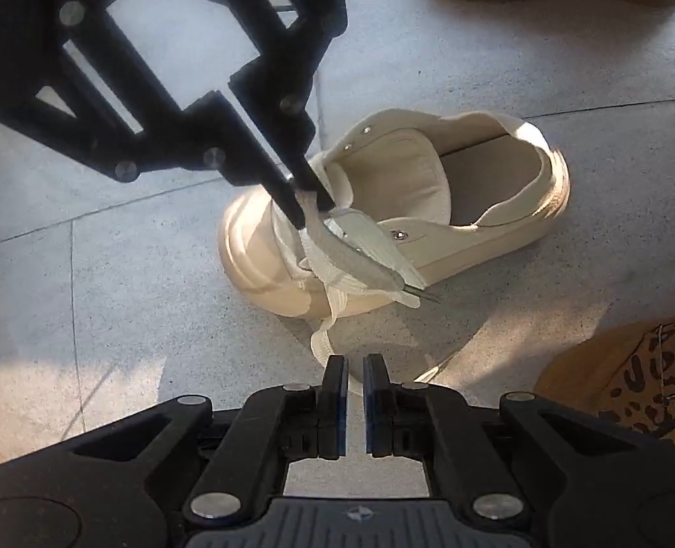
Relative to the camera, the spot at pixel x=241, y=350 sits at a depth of 39 centimeters.
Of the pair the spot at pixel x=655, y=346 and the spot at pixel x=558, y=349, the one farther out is the spot at pixel x=558, y=349.
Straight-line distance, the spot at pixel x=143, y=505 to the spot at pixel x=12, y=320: 56 centimeters.
